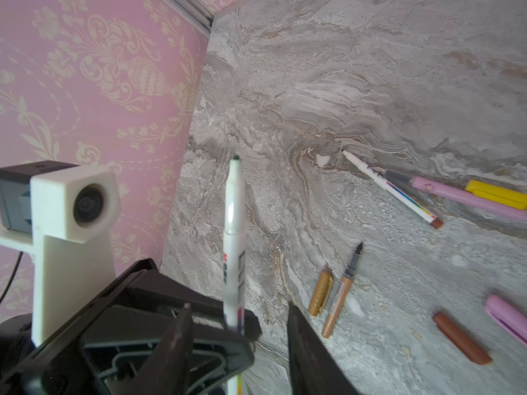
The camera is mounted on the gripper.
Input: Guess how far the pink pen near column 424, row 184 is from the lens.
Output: approximately 23.3 centimeters
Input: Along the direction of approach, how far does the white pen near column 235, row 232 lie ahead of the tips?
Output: approximately 1.7 centimeters
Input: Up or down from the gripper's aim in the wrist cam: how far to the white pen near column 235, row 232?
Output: up by 3.0 centimeters
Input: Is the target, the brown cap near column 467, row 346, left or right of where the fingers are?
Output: right
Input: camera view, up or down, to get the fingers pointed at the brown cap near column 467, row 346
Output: down
